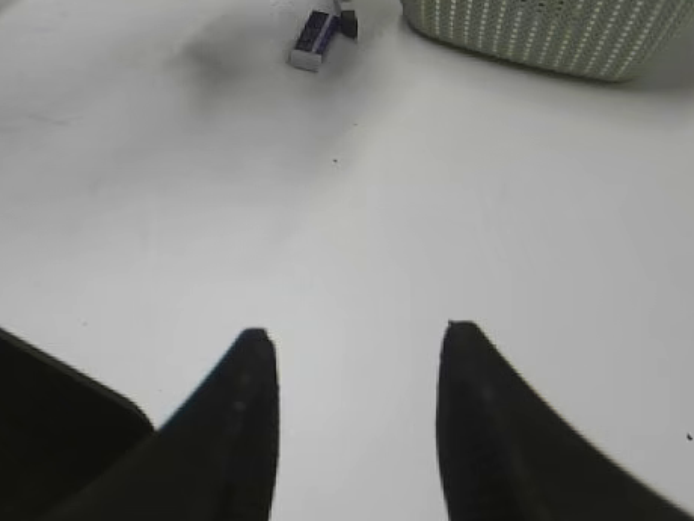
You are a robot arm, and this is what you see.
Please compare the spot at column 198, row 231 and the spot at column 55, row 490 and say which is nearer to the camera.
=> The spot at column 198, row 231
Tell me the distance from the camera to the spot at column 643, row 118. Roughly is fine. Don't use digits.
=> Forty-seven centimetres
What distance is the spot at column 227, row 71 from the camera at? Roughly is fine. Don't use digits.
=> Forty-nine centimetres
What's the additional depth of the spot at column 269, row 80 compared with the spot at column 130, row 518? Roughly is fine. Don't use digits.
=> Forty-one centimetres
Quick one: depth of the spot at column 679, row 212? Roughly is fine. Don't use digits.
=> Forty-three centimetres
